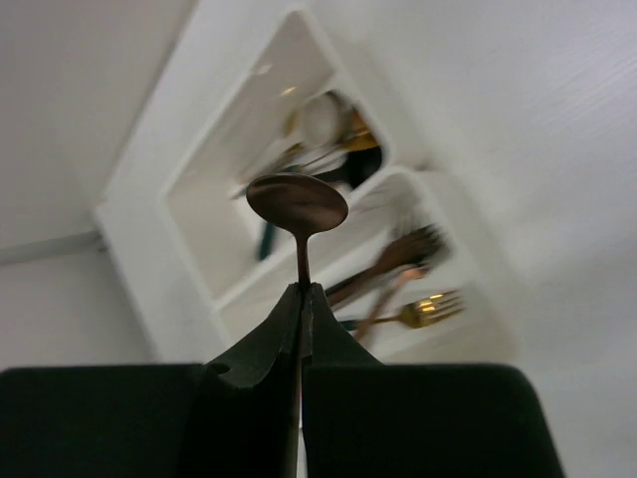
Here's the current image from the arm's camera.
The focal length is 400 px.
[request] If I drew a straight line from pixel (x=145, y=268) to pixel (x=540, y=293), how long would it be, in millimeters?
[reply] ~606 mm
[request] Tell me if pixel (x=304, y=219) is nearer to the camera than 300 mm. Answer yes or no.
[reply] yes
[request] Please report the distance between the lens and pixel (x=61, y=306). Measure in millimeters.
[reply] ~783 mm
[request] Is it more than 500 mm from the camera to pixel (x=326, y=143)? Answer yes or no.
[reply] no
